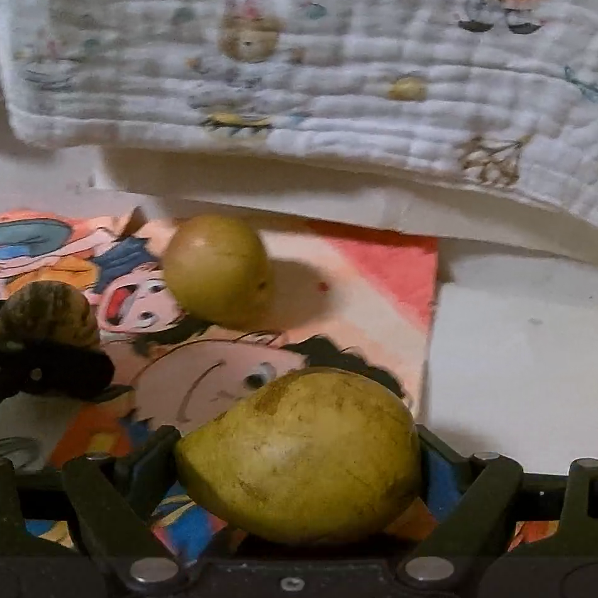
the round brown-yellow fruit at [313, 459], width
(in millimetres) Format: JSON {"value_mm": 54}
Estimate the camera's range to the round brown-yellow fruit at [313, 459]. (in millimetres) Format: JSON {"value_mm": 104}
